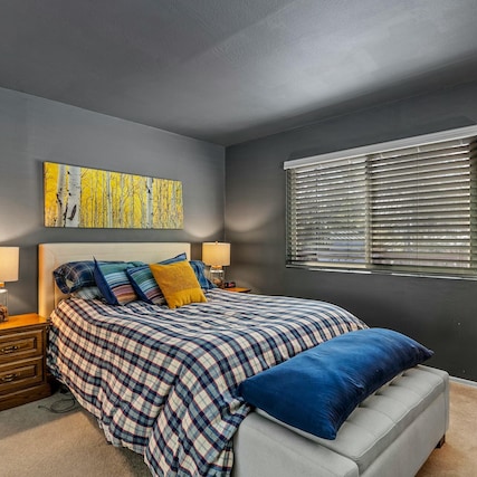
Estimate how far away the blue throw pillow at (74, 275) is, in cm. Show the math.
Edge pixels: (53, 277), (94, 277)
Real span ≈ 34.9 cm
Span in the image = 94 - 53 = 41 px
Focal length ≈ 360 px
Depth = focal length · real span / span in the image = 360 · 34.9 / 41 = 306.4 cm
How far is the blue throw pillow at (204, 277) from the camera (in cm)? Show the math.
Edge pixels: (193, 260), (209, 289)
Real span ≈ 33.6 cm
Span in the image = √((209 - 193)² + (289 - 260)²) = 33 px
Depth = focal length · real span / span in the image = 360 · 33.6 / 33 = 366.5 cm
